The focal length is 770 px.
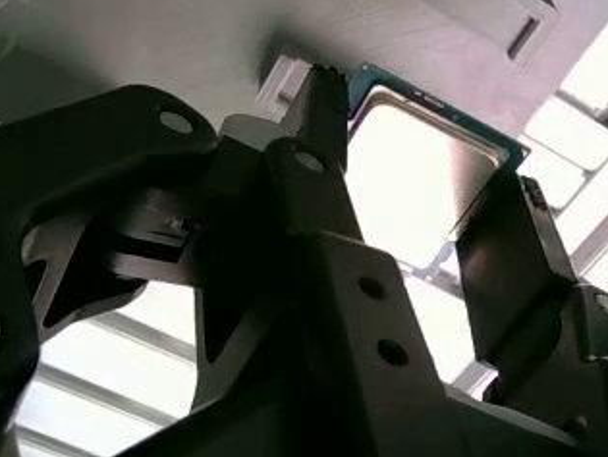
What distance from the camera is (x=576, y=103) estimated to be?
22.7 cm

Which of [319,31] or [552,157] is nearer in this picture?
[319,31]

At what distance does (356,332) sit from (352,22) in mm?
147

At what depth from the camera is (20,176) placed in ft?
0.29

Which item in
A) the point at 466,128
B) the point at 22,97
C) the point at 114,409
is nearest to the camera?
the point at 466,128

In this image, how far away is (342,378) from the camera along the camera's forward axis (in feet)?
0.25

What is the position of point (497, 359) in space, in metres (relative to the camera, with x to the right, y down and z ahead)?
(0.033, 0.023, 0.130)

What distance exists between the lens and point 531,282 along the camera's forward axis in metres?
0.13

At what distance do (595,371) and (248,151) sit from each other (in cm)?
6.1

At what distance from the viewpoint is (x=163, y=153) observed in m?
0.10

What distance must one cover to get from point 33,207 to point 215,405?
0.099 feet

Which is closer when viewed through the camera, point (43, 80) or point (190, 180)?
point (190, 180)

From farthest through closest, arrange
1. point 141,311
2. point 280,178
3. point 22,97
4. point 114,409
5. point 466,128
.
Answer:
1. point 114,409
2. point 141,311
3. point 22,97
4. point 466,128
5. point 280,178

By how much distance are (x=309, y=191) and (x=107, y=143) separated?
0.090 ft

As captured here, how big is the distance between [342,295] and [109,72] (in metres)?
0.16

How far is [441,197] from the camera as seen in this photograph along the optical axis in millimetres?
149

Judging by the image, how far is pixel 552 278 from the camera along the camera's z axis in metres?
0.12

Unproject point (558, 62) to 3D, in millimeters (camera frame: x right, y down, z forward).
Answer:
(73, -48, 213)

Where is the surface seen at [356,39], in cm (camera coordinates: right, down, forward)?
(1.5, -5.3, 21.3)

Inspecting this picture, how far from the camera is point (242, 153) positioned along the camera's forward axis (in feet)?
0.40

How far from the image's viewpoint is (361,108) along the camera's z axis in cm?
13.9

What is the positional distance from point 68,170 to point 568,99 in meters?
0.17
